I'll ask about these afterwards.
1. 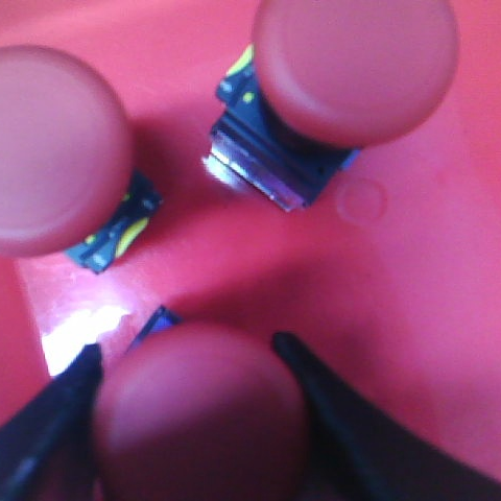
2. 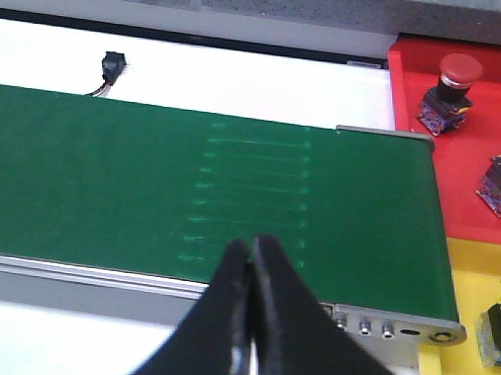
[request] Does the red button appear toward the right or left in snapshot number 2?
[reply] right
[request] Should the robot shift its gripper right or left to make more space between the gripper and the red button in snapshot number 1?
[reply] left
